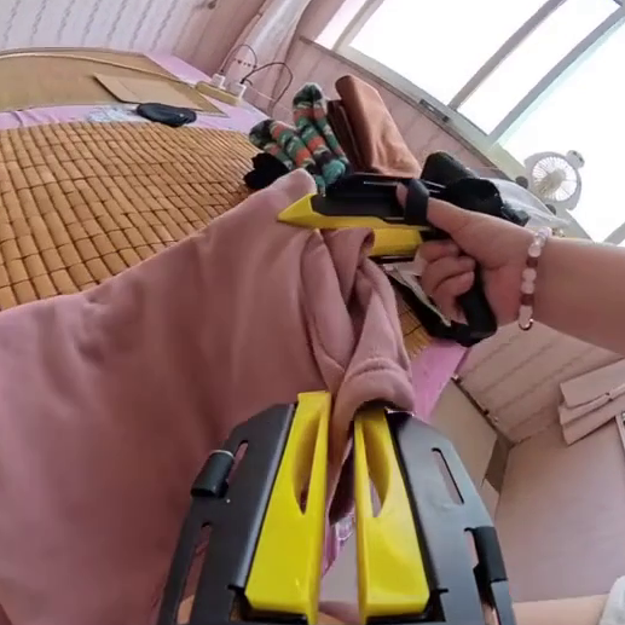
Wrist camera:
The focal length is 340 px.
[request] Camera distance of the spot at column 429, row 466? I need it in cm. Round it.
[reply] Approx. 8cm.
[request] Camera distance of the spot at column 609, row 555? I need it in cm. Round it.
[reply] Approx. 57cm.
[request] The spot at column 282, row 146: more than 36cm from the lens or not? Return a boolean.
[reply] True
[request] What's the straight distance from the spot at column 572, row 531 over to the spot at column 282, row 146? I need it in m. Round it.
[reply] Approx. 1.46m.
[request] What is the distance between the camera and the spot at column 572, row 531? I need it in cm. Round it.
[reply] Approx. 79cm.
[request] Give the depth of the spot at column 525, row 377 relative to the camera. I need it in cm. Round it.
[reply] Approx. 160cm.
